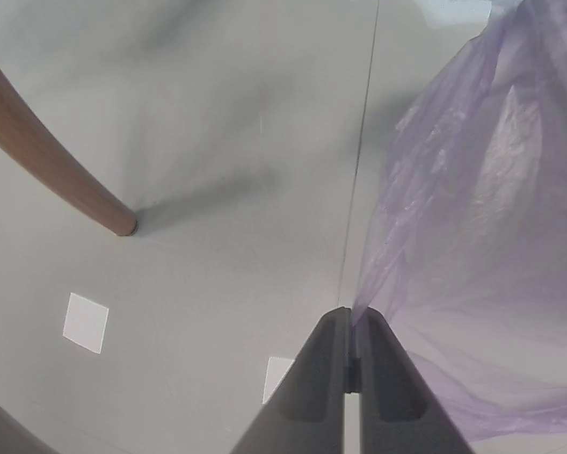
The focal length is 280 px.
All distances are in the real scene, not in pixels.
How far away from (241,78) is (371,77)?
0.168 metres

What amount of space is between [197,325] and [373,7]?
0.513 m

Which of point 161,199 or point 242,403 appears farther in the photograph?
point 161,199

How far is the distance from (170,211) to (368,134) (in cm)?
22.8

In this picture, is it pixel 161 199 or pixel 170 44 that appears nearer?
pixel 161 199

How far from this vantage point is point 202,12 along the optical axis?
13.26 inches

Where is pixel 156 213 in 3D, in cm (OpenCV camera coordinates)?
(-12.5, -1.0, 27.1)

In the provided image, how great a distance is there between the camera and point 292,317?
25.5 centimetres

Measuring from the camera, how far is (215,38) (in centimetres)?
32.3

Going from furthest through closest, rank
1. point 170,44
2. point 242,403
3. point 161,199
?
1. point 170,44
2. point 161,199
3. point 242,403

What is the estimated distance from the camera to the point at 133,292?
25.5 cm

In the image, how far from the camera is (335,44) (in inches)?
12.89

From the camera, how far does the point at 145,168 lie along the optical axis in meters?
0.280

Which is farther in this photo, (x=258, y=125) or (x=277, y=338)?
(x=258, y=125)

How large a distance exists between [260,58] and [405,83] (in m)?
0.199

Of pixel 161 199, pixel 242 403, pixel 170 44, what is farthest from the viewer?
pixel 170 44

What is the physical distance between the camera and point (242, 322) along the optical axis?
0.831 ft

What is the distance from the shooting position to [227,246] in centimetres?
26.7

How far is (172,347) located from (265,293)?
98 mm

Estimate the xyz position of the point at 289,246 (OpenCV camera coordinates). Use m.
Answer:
(0.005, 0.019, 0.268)

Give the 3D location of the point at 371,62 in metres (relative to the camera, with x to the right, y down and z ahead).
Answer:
(0.115, -0.225, 0.323)

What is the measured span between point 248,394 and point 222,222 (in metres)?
0.158

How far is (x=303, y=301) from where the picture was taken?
0.848 feet
